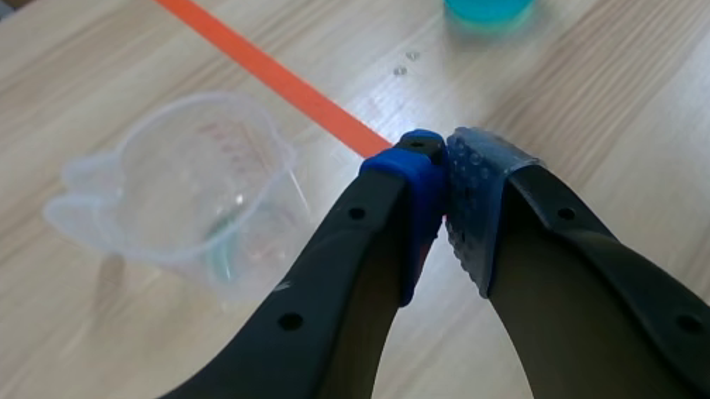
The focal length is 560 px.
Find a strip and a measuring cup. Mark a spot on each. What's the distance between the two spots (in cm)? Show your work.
Strip: pixel (299, 92), depth ≈ 40.4 cm
Measuring cup: pixel (195, 198), depth ≈ 33.4 cm
Gap in the image plane ≈ 8.5 cm
Depth gap = 40.4 - 33.4 = 7.0 cm
Distance = √(gap in the image plane² + depth gap²) = √(8.5² + 7.0²) = 11.0 cm
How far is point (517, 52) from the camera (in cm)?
40.7
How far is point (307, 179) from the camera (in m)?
0.360
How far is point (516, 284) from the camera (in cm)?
8.3
